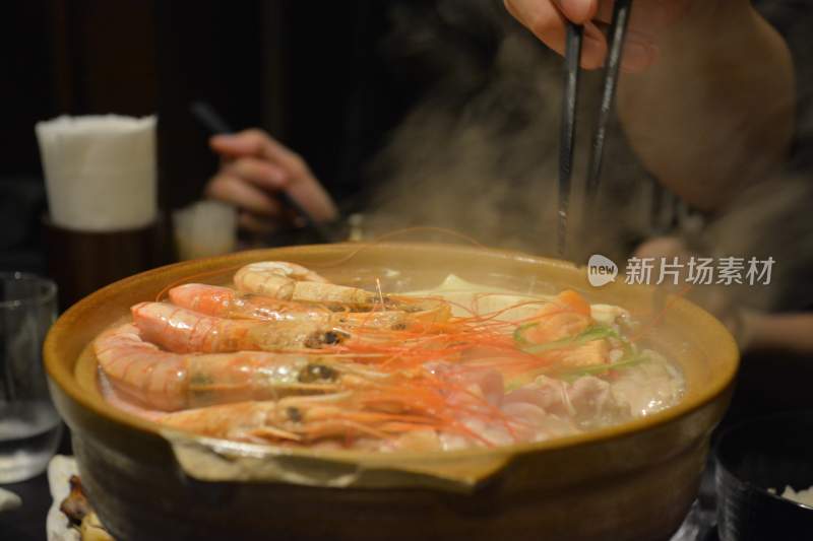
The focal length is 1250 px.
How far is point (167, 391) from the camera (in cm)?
46.4
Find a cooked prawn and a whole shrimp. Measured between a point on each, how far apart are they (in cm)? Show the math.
Cooked prawn: pixel (303, 310), depth ≈ 53.0 cm
Whole shrimp: pixel (342, 414), depth ≈ 43.8 cm
Gap in the image plane ≈ 4.0 cm
Depth gap = 53.0 - 43.8 = 9.2 cm
Distance = √(gap in the image plane² + depth gap²) = √(4.0² + 9.2²) = 10.0 cm
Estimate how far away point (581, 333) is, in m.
0.511
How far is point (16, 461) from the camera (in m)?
0.625
